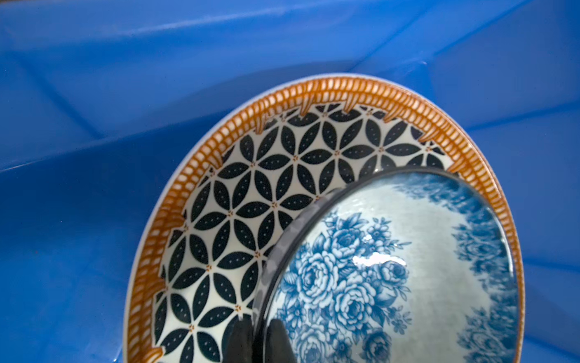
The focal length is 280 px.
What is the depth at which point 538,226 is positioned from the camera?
206mm

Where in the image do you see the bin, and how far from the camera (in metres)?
(54, 279), 0.127 metres

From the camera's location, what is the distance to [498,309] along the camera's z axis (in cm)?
13.5

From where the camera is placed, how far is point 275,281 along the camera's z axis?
3.20 inches

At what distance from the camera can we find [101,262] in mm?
136

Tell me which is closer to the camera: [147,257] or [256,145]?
[147,257]

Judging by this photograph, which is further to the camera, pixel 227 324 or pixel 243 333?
pixel 227 324

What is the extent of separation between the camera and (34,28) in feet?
0.189

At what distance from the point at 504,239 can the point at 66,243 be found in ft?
0.667

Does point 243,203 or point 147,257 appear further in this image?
point 243,203

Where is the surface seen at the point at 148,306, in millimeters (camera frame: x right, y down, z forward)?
(-55, 45, 100)

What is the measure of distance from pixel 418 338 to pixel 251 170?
112mm

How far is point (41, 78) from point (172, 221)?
6.0 centimetres

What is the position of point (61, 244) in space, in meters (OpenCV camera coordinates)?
(-0.118, 0.030, 0.129)

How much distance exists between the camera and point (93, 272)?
0.134 m

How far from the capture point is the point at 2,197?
11.9 centimetres

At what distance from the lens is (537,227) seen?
0.207m
